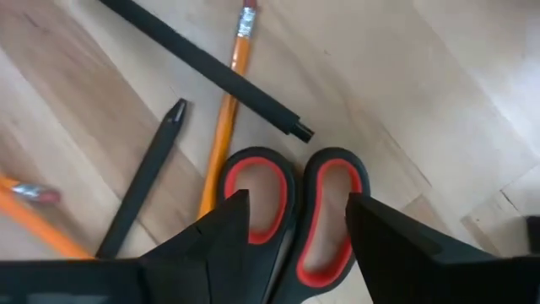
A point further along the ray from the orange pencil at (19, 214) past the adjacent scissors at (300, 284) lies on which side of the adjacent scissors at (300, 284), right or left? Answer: Right.
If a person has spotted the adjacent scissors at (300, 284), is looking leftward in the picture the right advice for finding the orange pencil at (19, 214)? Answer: Yes.
